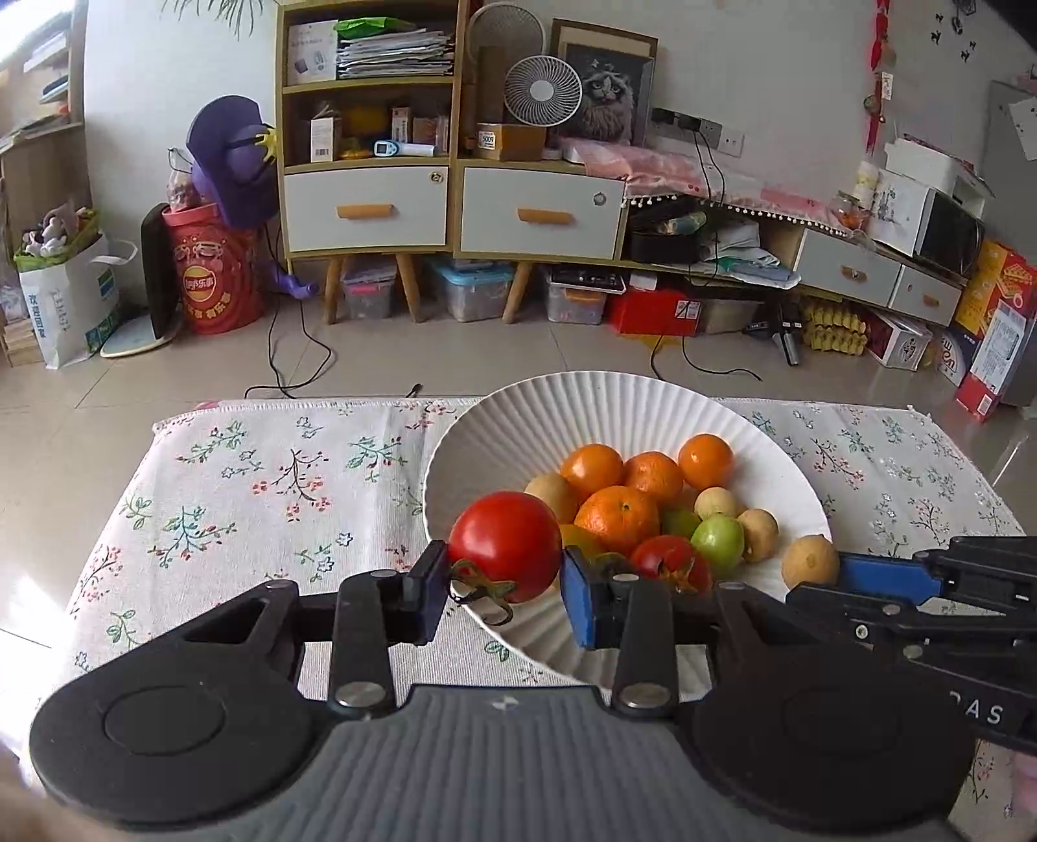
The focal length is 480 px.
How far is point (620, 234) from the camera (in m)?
1.029
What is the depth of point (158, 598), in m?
0.196
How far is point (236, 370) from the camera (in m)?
0.953
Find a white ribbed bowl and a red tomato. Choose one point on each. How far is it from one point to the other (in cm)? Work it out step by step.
White ribbed bowl: at (524, 428), depth ≈ 27.6 cm
Red tomato: at (509, 533), depth ≈ 14.0 cm
Offset across the image ≈ 3.6 cm
Depth offset = 27.6 − 14.0 = 13.6 cm
Total distance = √(offset across the image² + depth offset²) = √(3.6² + 13.6²) = 14.1 cm
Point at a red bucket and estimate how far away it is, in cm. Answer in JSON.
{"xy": [214, 255], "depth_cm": 95.1}
